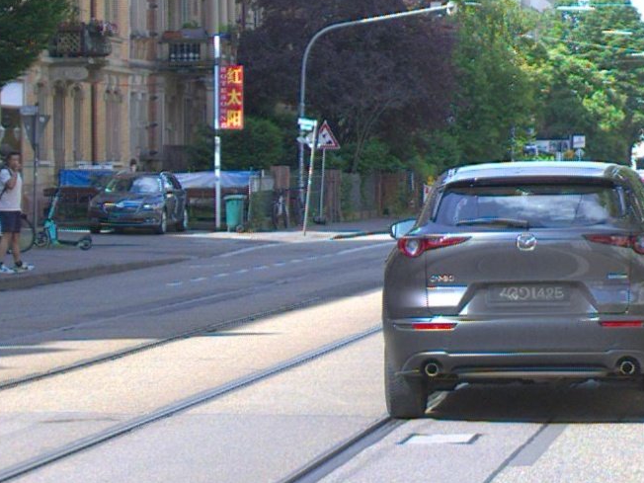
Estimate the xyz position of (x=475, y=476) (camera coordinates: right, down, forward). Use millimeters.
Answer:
(754, 1142, 16576)

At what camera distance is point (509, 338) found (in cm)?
1908

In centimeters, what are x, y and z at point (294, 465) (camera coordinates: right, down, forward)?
(-14, 114, 1727)

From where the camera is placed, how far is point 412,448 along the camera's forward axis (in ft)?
60.4

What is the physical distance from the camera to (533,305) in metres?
19.3

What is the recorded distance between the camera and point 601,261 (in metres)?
19.1

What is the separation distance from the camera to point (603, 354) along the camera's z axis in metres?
19.0

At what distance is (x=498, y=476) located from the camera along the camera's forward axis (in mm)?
16573

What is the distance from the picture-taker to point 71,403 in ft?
72.1

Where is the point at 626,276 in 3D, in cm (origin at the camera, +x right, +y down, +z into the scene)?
(172, 19, 1904)

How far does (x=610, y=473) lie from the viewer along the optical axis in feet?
55.1

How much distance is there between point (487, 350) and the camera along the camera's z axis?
19143 millimetres
